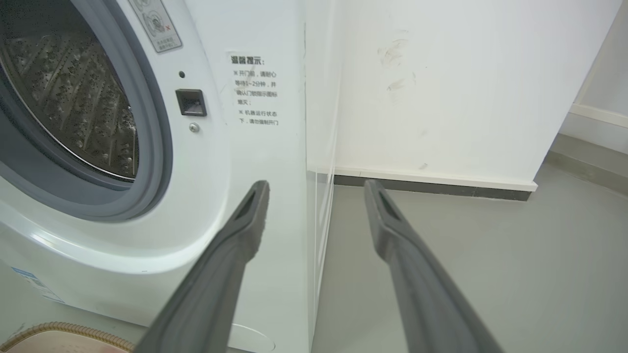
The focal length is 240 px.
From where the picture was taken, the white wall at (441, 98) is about 71 centimetres away.
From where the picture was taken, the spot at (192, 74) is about 19 centimetres away.
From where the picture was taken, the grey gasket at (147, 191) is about 27 centimetres away.
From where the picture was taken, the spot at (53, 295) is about 48 centimetres away.
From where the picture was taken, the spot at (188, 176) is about 25 centimetres away.
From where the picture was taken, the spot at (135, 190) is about 27 centimetres away.
